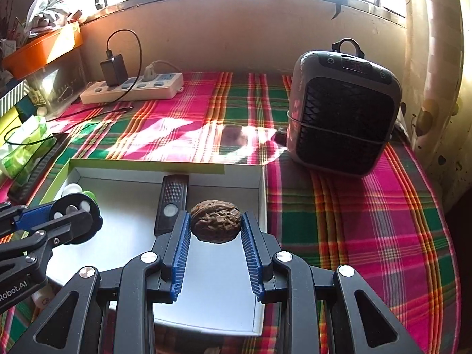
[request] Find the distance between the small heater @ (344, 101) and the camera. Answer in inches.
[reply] 6 in
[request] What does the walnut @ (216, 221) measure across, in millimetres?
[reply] 28 mm
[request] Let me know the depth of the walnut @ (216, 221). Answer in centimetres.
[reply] 11 cm
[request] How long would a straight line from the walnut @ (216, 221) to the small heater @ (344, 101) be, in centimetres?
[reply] 15 cm
